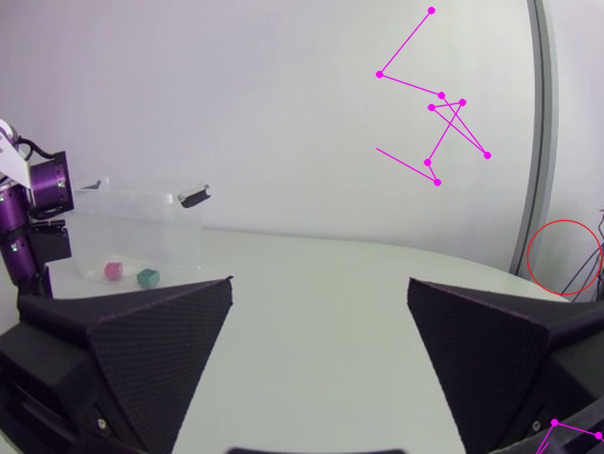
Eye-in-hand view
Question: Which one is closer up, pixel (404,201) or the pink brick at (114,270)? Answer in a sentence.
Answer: For pixel (404,201) versus the pink brick at (114,270), closer to the camera is the pink brick at (114,270).

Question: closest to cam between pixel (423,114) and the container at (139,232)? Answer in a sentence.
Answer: Depth-wise, of pixel (423,114) and the container at (139,232), the nearer is the container at (139,232).

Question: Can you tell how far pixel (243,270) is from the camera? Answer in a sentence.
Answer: From where the picture was taken, pixel (243,270) is about 0.580 m away.

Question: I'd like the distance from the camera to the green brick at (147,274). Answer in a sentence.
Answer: The estimated depth of the green brick at (147,274) from the camera is 0.448 m.

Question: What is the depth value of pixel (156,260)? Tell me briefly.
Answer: In camera coordinates, pixel (156,260) has a depth of 0.433 m.

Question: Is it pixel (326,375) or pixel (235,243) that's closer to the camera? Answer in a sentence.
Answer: Of pixel (326,375) and pixel (235,243), the lower depth value goes to pixel (326,375).

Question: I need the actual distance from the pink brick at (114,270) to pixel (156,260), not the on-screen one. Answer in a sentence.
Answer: The direct distance between the pink brick at (114,270) and pixel (156,260) works out to 0.113 m.

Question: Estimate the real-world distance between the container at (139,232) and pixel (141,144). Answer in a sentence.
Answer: Between the container at (139,232) and pixel (141,144), the distance is 0.523 m.

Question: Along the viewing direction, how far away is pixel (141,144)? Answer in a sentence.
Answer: Relative to the camera, pixel (141,144) sits at a depth of 0.781 m.

